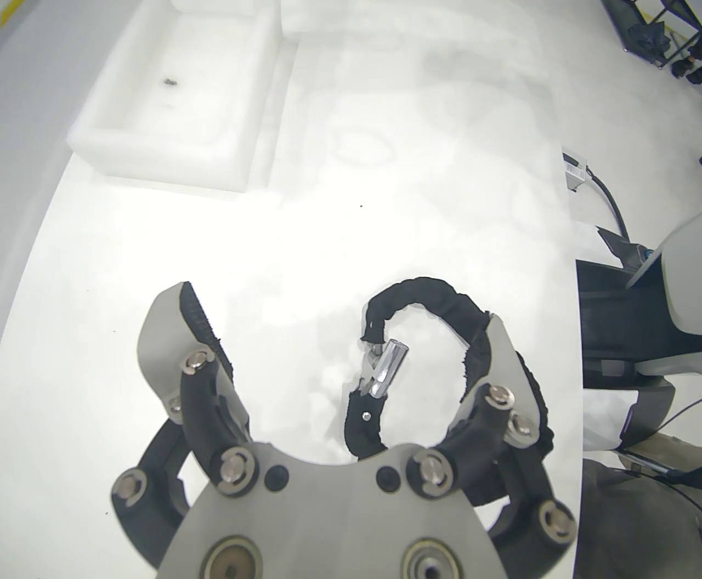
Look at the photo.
Q: Can you tell me whether the cylinder @ (x=384, y=372) or the foam tray @ (x=163, y=94) is closer to the camera?
A: In the depth comparison of the cylinder @ (x=384, y=372) and the foam tray @ (x=163, y=94), the closer one is the cylinder.
Q: Find the depth of the point at (x=553, y=366). Roughly is fine.
A: The point at (x=553, y=366) is at a depth of 27 cm.
Q: More than 50 cm between the camera and the point at (x=120, y=369)? Write 1 for yes and 0 for no.
A: 0
